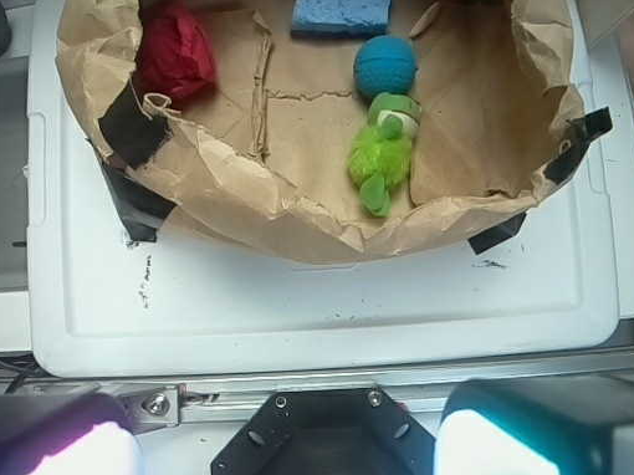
[request] Would a ruler show the blue ball as wider than 0.92 in?
(A) No
(B) Yes
[reply] (B)
[request] Is the green animal small enough across to fit a 2.3 in opening?
(A) No
(B) Yes
[reply] (B)
[request] How much does the green animal measure along its longest side?
(A) 2 in
(B) 4 in
(C) 3 in
[reply] (C)
[request] For the log: distance between the blue ball near <384, 67> and the green animal near <382, 148>?
(A) 1 in
(B) 2 in
[reply] (B)
